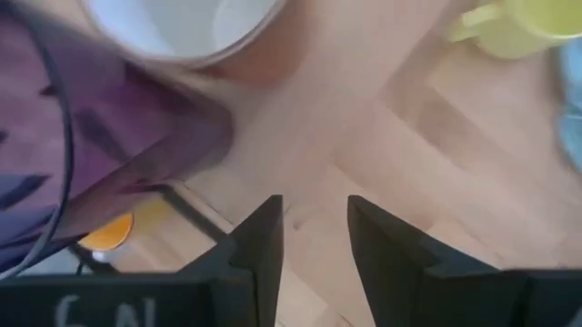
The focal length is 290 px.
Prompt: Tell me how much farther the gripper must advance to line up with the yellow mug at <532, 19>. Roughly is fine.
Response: 0.17 m

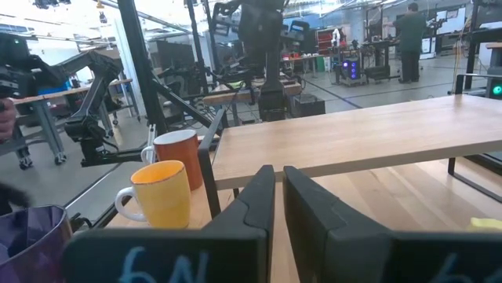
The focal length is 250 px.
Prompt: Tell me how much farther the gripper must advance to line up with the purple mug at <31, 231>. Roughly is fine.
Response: 0.09 m

